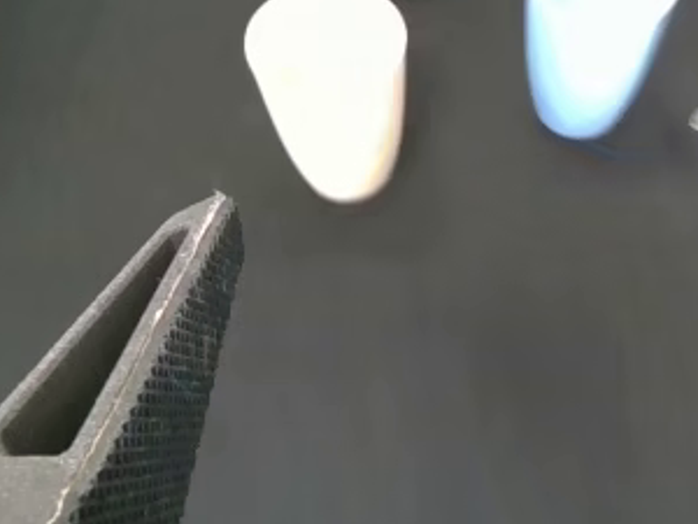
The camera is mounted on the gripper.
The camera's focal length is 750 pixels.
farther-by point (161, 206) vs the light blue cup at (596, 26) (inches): 4
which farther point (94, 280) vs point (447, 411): point (94, 280)
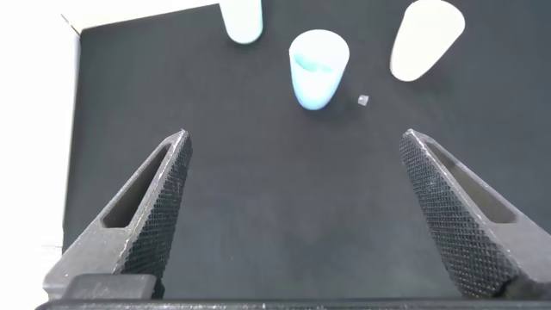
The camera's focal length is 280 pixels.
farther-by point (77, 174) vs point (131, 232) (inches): 14
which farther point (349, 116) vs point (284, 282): point (349, 116)
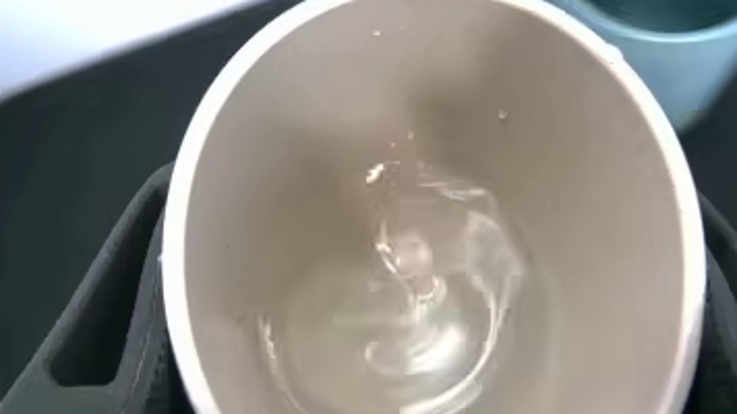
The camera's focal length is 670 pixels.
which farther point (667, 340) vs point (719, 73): point (719, 73)
